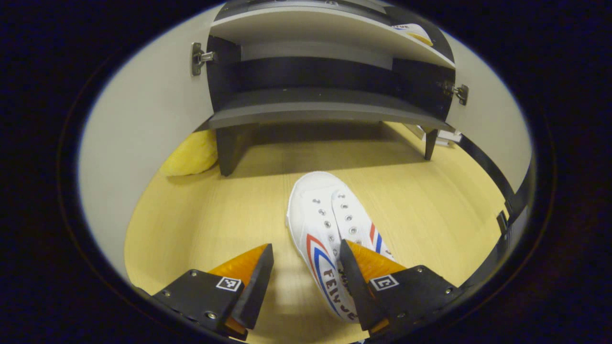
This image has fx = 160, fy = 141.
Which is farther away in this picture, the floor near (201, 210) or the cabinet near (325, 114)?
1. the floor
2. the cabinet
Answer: 1
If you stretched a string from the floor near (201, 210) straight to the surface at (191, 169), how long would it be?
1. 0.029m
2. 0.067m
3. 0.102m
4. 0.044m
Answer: 3
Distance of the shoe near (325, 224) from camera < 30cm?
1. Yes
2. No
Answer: 1
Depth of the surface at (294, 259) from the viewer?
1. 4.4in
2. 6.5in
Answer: 2
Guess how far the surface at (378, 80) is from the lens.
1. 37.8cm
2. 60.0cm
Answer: 1
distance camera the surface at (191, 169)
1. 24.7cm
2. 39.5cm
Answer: 1
